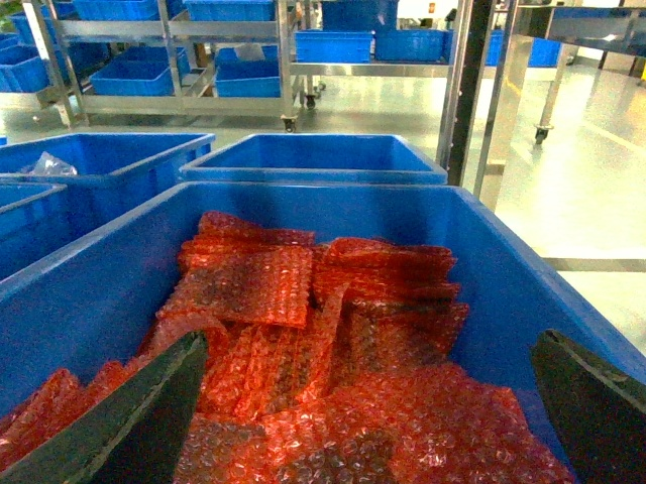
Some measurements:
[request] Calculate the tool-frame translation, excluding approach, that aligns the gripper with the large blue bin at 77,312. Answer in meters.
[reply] Left: 0.191 meters / down: 0.113 meters
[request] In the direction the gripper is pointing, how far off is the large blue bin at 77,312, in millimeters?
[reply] 149 millimeters
